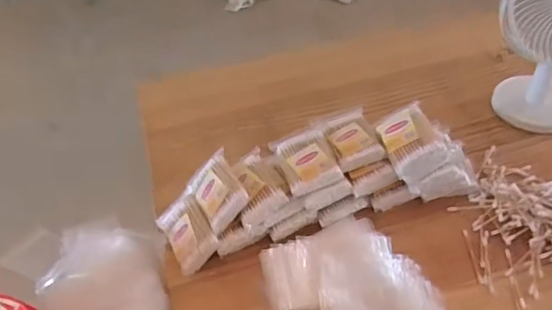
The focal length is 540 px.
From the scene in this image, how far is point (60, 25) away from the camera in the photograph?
6.391 ft

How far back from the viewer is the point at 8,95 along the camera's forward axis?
1.402 m

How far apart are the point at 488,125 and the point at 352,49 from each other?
0.288m

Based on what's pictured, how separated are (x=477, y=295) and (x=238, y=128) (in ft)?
1.231

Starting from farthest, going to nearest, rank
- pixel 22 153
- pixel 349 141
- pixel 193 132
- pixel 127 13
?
pixel 127 13 > pixel 22 153 > pixel 193 132 > pixel 349 141

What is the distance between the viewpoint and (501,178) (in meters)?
0.642

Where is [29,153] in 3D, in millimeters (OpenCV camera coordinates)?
(-372, -2, 841)

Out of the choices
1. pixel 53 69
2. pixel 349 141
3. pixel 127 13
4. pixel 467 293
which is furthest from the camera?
pixel 127 13

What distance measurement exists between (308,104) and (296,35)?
98.5 centimetres

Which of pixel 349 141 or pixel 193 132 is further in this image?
pixel 193 132

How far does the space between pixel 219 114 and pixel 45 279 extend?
30.4 centimetres

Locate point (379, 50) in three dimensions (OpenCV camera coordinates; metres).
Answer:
(0.176, -0.177, 0.914)

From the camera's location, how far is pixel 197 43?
70.41 inches

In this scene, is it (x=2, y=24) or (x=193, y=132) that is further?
(x=2, y=24)

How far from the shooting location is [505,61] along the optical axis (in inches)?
33.32

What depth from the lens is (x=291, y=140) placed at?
0.630 meters

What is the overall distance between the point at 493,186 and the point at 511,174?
2.09 inches

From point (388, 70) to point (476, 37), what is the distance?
17.9 centimetres

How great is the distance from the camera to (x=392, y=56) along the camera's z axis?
2.918 ft

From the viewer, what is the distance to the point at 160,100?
2.579ft

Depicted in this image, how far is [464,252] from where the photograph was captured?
59.1 cm

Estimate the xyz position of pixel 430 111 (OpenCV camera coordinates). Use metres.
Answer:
(0.224, -0.064, 0.772)

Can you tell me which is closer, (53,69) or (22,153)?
(22,153)
